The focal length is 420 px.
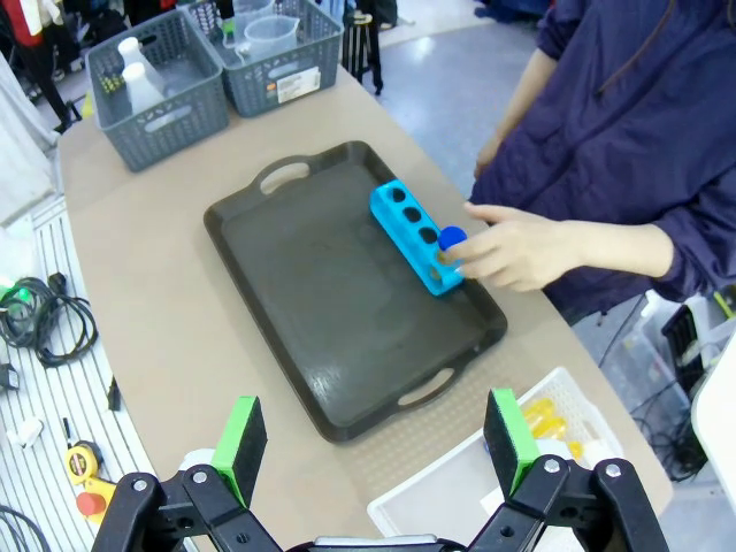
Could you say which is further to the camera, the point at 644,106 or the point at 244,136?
the point at 244,136

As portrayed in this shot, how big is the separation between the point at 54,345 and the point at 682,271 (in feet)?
3.41

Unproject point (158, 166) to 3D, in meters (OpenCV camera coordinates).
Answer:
(-0.370, -0.207, 0.651)

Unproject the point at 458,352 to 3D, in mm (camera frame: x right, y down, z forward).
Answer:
(119, 91, 544)

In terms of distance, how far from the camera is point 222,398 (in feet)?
1.66

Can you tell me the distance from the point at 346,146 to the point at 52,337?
66.6cm

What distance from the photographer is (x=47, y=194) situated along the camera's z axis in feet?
5.27

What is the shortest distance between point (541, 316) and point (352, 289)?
0.909ft

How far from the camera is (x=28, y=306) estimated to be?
629 mm

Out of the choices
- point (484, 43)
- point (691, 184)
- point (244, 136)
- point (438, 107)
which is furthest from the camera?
point (484, 43)

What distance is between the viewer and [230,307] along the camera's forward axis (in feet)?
1.83

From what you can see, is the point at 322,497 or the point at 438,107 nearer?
the point at 322,497

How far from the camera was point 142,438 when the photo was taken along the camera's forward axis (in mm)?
476

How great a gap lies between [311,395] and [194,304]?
0.692 ft

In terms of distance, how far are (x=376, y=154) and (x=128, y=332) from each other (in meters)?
0.46

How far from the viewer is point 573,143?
20.79 inches

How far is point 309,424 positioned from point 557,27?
68.1cm

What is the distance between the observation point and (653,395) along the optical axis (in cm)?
136.4

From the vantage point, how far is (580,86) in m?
0.49

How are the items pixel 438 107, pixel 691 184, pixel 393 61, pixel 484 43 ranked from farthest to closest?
pixel 484 43 > pixel 393 61 > pixel 438 107 > pixel 691 184

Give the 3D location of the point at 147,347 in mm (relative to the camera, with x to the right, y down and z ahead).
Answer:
(-309, 89, 526)

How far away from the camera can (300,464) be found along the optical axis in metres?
0.48

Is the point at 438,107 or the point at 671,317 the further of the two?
the point at 438,107
